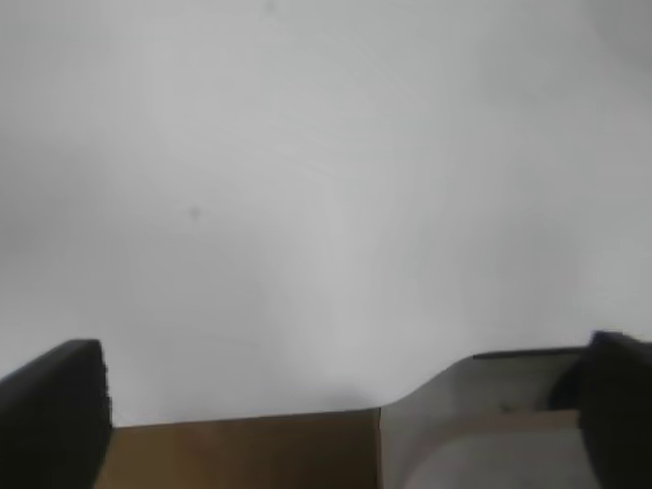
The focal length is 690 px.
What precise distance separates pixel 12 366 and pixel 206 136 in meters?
0.133

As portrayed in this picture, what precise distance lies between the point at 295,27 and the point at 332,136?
4.8 centimetres

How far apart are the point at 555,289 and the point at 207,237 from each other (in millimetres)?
155

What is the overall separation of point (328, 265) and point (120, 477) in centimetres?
13.6

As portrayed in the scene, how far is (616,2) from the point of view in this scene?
0.951 feet

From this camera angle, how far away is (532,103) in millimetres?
295

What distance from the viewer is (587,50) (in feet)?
0.959

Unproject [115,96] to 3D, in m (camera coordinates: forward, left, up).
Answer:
(0.294, 0.088, 0.062)

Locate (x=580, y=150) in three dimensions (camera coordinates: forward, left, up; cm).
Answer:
(29.7, -11.1, 4.1)

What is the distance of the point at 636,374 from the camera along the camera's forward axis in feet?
0.338

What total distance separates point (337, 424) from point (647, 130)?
0.620 feet

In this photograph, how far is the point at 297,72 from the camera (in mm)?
293

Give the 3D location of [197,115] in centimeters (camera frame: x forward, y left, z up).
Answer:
(29.5, 5.5, 5.5)

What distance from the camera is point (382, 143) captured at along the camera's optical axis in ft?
0.972

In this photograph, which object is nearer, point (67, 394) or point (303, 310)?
point (67, 394)

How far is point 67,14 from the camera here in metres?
0.290

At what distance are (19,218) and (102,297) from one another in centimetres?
4.8

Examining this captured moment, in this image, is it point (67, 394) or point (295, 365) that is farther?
point (295, 365)

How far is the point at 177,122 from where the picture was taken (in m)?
0.295

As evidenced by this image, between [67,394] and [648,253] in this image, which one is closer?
[67,394]

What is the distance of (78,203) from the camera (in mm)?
300
